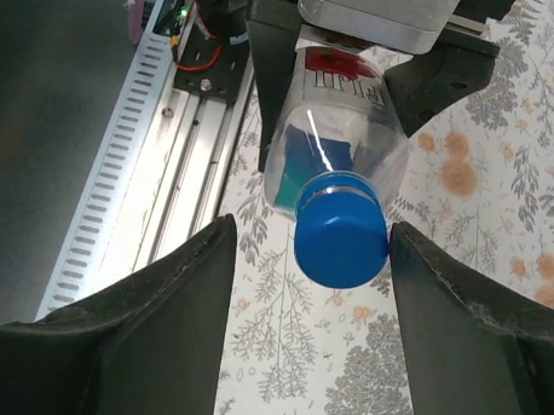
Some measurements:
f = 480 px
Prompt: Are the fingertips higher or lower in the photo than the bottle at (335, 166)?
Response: Lower

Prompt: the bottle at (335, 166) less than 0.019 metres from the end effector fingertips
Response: No

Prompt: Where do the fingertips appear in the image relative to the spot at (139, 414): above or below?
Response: Above

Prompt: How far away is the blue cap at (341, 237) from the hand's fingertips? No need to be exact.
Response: About 1 centimetre

